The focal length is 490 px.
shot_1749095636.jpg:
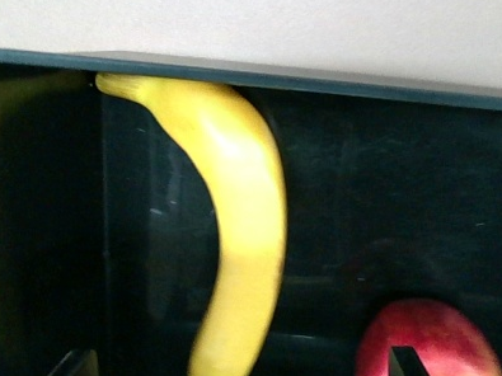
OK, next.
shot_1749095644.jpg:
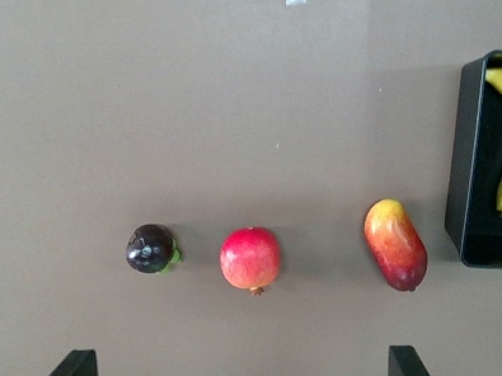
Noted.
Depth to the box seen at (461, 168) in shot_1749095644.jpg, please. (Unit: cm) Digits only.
57.1
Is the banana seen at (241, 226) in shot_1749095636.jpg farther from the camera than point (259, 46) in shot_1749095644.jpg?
Nope.
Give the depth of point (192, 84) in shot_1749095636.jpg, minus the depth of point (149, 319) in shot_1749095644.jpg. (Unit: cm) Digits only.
-48.4
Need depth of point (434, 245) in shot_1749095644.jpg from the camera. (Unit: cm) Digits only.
64.4
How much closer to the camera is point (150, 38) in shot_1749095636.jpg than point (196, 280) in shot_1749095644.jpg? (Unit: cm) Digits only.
44.2
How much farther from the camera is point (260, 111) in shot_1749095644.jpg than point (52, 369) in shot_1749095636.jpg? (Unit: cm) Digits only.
38.5
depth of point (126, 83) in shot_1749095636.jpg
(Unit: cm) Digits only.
22.9
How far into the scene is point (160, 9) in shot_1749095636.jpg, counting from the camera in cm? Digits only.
23.8
